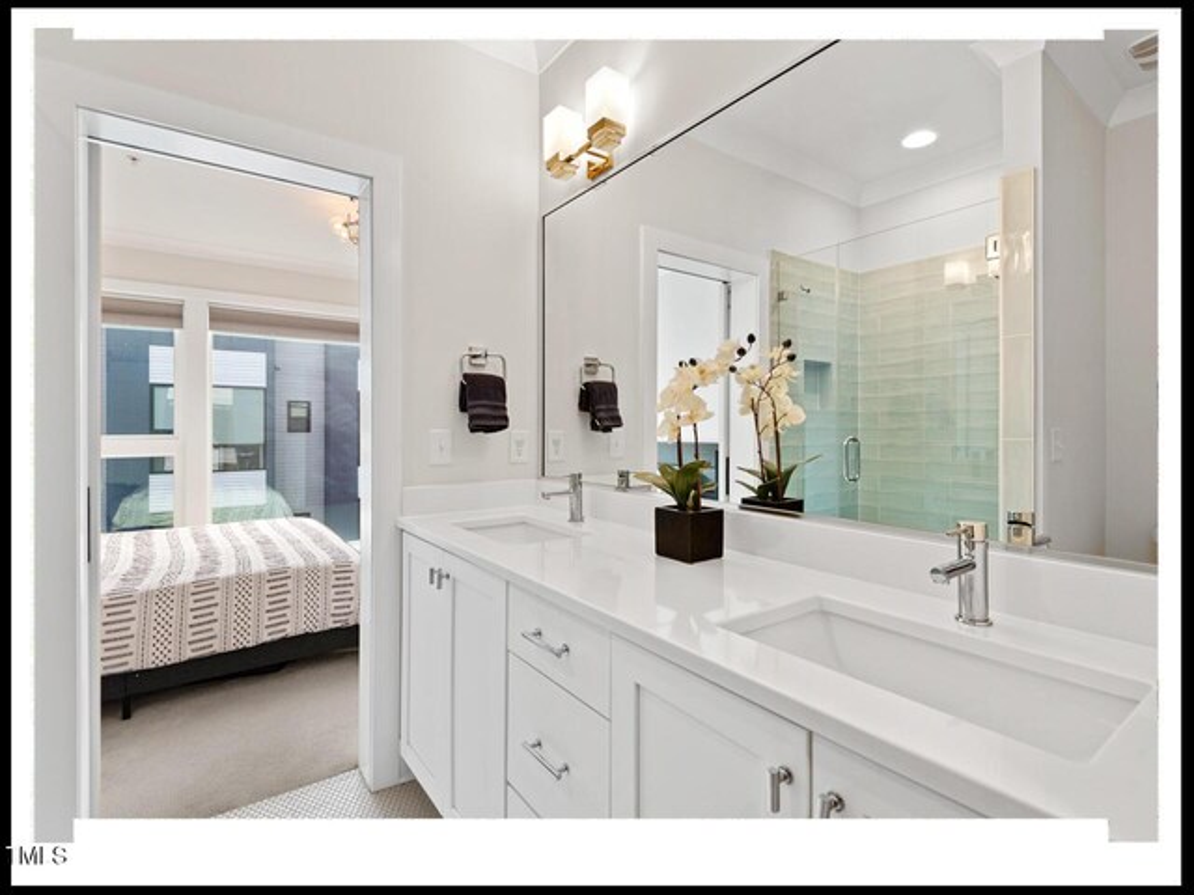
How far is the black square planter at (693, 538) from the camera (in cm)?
135.3
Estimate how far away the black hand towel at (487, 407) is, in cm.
197.2
